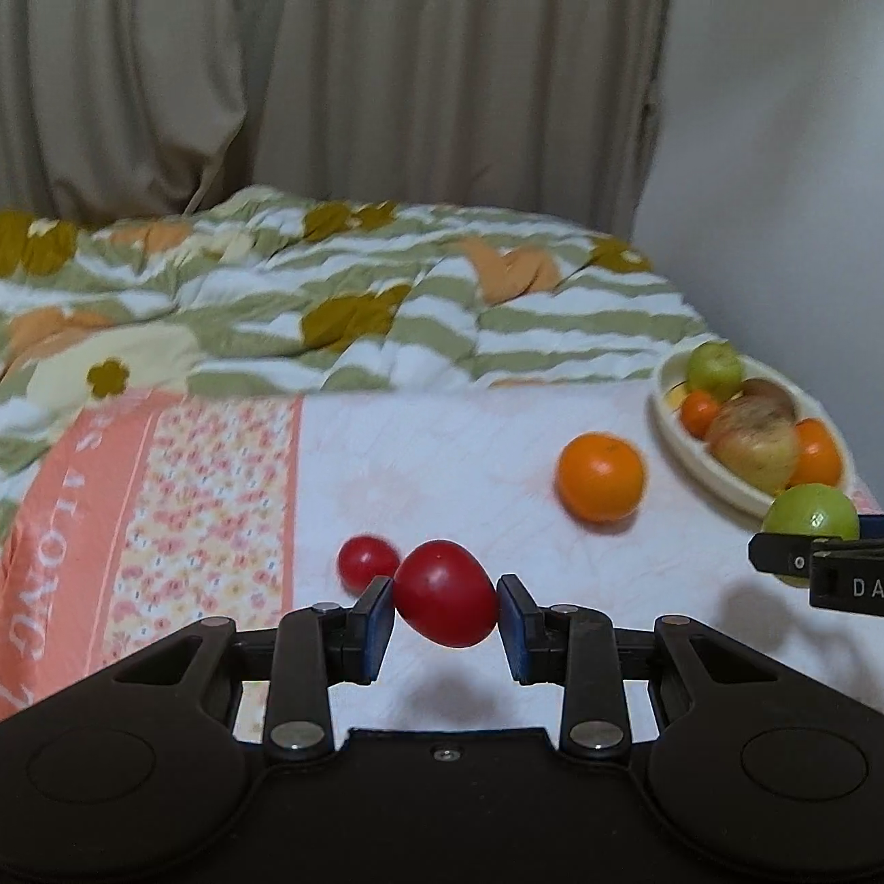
Tell me which is smaller in real life, the orange @ (600, 480) or the red cherry tomato @ (445, 596).
=> red cherry tomato
Moving the red cherry tomato @ (445, 596) toward the plate @ (668, 372): is that a move to the left or to the right in this view?
=> right
in terms of distance from the camera, is the orange @ (600, 480) farther or closer than the red cherry tomato @ (445, 596)?
=> farther
Using the plate @ (668, 372) as the origin, is the red cherry tomato @ (445, 596) up or down along the image's vertical axis?
=> down
i want the plate @ (668, 372) where the orange @ (600, 480) is. how far left/right, up/down and forward/back in camera terms? Use m. Positive means left and up and forward.
=> 0.10, -0.09, -0.11
